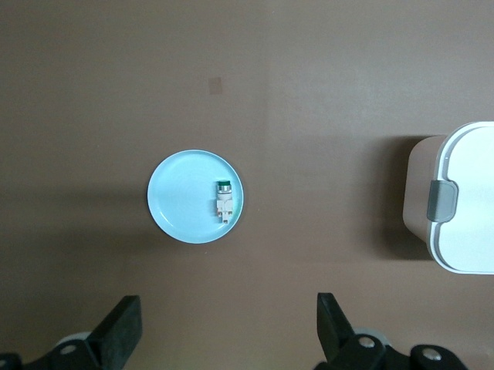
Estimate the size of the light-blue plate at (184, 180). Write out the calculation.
Real span ~ 18.7 cm
Opposite edges: (147, 196), (243, 196)
Apparent span = 243 - 147 = 96 px
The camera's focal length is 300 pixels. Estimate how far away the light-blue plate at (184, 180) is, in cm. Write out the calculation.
Depth = focal length * real span / apparent span = 300 * 18.7 / 96 = 58.4 cm
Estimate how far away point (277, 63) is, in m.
0.559
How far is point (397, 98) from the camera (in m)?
0.574
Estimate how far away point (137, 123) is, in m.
0.570
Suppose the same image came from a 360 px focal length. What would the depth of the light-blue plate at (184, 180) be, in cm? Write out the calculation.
Depth = focal length * real span / apparent span = 360 * 18.7 / 96 = 70.1 cm
